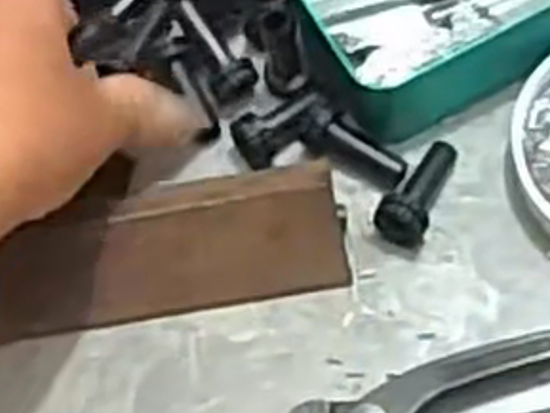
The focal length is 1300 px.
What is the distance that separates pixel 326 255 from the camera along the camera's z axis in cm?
42.9

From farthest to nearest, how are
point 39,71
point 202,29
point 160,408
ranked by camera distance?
point 202,29, point 160,408, point 39,71

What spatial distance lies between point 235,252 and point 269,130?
0.152 ft

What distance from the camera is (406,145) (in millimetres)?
451

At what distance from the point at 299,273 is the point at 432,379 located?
62 mm

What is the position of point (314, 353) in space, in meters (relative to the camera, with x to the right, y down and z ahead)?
(0.013, 0.048, 0.423)

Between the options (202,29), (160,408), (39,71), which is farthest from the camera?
(202,29)

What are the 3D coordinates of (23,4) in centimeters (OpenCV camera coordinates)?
(-7.3, -5.9, 39.0)

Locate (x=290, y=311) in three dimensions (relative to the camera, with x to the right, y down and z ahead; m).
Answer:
(0.005, 0.035, 0.431)

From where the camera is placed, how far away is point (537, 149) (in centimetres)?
44.3

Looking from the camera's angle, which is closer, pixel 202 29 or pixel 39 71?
pixel 39 71

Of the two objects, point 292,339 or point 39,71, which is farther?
point 292,339

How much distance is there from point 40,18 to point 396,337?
0.148m

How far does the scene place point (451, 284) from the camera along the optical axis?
42.7cm

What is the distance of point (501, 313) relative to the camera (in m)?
0.419

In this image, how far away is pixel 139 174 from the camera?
0.458 meters

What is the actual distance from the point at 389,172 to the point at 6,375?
0.145m

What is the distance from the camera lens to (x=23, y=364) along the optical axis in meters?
0.440

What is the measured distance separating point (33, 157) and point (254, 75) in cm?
12.8

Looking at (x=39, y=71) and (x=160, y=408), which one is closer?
(x=39, y=71)

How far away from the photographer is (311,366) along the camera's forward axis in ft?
1.381

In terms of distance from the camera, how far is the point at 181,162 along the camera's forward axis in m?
0.461
